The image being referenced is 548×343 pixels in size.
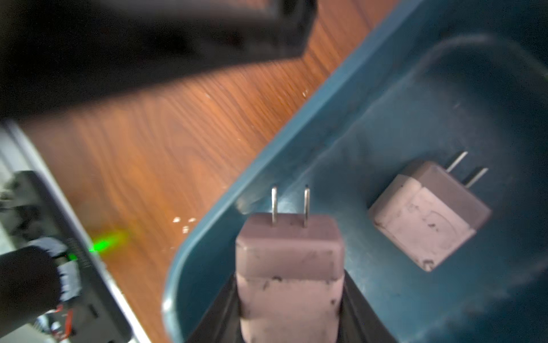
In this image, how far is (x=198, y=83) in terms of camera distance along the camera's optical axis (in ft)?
0.518

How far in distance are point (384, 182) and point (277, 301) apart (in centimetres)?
9.9

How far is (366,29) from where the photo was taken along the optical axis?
125 millimetres

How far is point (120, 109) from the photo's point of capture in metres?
0.178

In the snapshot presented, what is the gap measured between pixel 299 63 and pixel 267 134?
53mm

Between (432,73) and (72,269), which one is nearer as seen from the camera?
(432,73)

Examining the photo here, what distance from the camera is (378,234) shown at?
0.131 metres

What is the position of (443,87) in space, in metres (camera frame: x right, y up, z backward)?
(0.101, 0.048, -0.117)

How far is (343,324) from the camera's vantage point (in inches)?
2.94

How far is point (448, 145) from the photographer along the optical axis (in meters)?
0.118

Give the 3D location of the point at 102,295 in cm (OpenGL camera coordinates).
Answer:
(-17.5, -11.4, -19.2)

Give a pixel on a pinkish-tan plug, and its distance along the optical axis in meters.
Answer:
[290, 246], 0.069 meters

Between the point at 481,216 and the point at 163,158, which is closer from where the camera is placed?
the point at 481,216

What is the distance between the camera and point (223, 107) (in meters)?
0.154

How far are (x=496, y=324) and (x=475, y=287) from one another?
26mm

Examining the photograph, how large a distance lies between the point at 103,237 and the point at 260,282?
212 millimetres

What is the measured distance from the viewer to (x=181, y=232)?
0.173m
